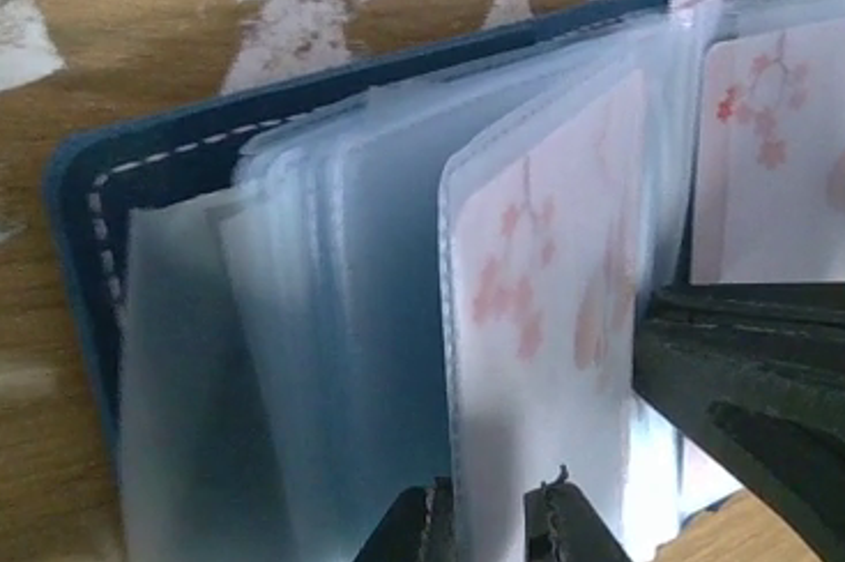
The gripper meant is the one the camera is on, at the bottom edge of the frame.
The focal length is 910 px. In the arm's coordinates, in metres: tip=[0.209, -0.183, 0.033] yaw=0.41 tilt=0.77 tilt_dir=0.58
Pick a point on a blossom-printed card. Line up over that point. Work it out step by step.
Blossom-printed card: at (546, 266)
Going straight down, the gripper lands at: (460, 519)
Error right in the image ≈ 0.017 m
Error up in the image ≈ 0.024 m
Image right, in the arm's axes = (cos(yaw), sin(yaw)) = (cos(0.41), sin(0.41)) = (0.917, 0.399)
Image up, in the arm's axes = (-sin(yaw), cos(yaw)) = (-0.399, 0.917)
Move = error right * image right + error up * image up = 0.017 * (0.917, 0.399) + 0.024 * (-0.399, 0.917) = (0.006, 0.029) m
Goal = tip + move = (0.209, -0.183) + (0.006, 0.029) = (0.215, -0.154) m
Distance to move = sqrt(0.006^2 + 0.029^2) = 0.030 m
Lined up to begin with (within 0.02 m)? 0.030 >= 0.02, so no
